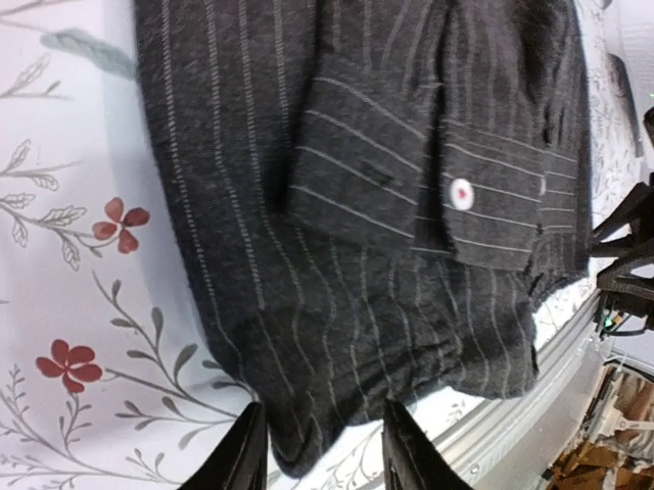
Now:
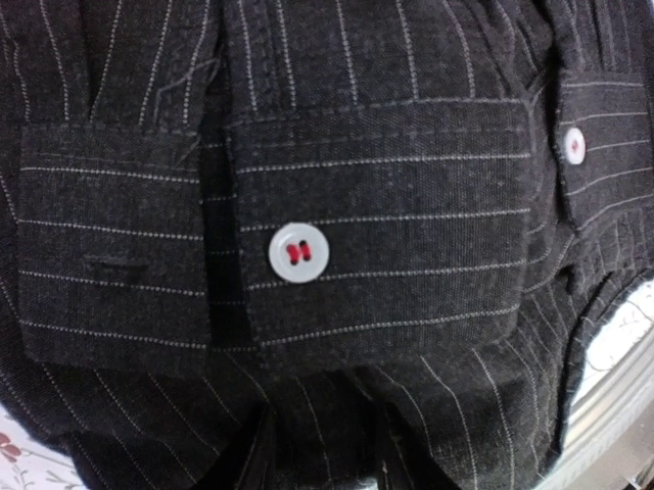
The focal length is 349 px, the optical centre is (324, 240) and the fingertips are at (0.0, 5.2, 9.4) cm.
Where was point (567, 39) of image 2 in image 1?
[552, 129]
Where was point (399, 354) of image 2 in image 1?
[487, 263]
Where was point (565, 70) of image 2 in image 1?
[548, 144]
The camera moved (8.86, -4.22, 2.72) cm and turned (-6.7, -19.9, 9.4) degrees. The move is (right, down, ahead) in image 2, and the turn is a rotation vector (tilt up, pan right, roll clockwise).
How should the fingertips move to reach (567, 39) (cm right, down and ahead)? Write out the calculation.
Same point in image 1: (552, 129)
Lens distortion: too large to triangulate
Estimated depth ≈ 8.2 cm
Right of the camera ≈ 8.0 cm
Down from the camera ≈ -6.6 cm
From the fingertips = (right, down, depth) - fingertips = (8.0, -6.6, 8.2) - (0.0, 5.2, 9.4) = (8.0, -11.8, -1.2) cm
Between the fingers? no
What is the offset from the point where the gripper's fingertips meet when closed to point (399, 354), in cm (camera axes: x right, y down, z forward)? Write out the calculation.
Same point in image 1: (487, 263)
Lens distortion: too large to triangulate
Estimated depth ≈ 7.4 cm
Right of the camera ≈ 1.7 cm
Down from the camera ≈ 2.6 cm
From the fingertips = (right, down, depth) - fingertips = (1.7, 2.6, 7.4) - (0.0, 5.2, 9.4) = (1.7, -2.6, -2.0) cm
Between the fingers? no
